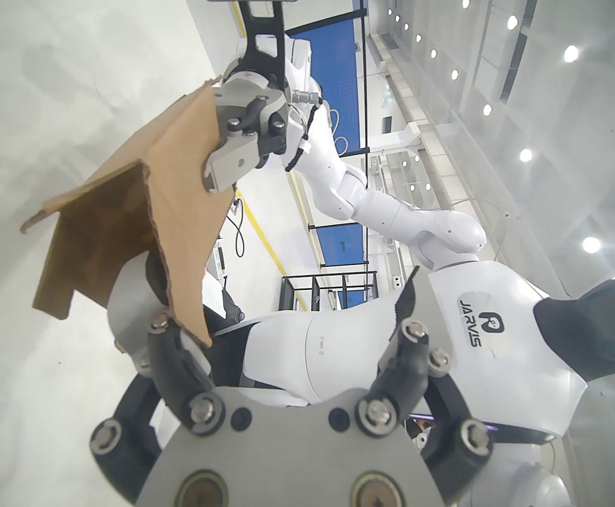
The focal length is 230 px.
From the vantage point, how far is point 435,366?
73 millimetres

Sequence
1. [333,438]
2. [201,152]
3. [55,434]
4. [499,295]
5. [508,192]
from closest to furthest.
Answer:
[333,438], [201,152], [55,434], [499,295], [508,192]

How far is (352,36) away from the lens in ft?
6.999

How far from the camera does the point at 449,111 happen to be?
4480mm

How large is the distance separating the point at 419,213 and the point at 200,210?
0.508 metres

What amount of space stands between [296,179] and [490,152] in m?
3.436

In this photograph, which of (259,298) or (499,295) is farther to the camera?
(259,298)

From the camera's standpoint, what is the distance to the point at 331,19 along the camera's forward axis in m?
2.034

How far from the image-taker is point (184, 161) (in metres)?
0.114

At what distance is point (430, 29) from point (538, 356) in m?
6.821

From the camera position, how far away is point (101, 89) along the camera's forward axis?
25.4cm

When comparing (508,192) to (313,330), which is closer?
(313,330)

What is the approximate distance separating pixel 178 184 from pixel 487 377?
425 millimetres

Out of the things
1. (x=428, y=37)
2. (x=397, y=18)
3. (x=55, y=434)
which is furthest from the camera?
(x=397, y=18)

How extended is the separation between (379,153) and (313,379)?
6013 millimetres

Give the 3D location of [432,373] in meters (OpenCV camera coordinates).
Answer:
(0.045, 0.037, 0.072)

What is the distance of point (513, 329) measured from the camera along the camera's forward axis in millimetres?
311

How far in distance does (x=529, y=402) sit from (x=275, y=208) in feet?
8.522

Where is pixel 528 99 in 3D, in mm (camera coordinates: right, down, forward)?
(3327, -2235, 2898)

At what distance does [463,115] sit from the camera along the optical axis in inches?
165.88

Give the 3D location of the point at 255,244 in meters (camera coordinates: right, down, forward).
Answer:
(-0.345, -0.120, 2.125)

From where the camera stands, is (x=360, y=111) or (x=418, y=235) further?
(x=360, y=111)

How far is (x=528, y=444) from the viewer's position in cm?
28.3
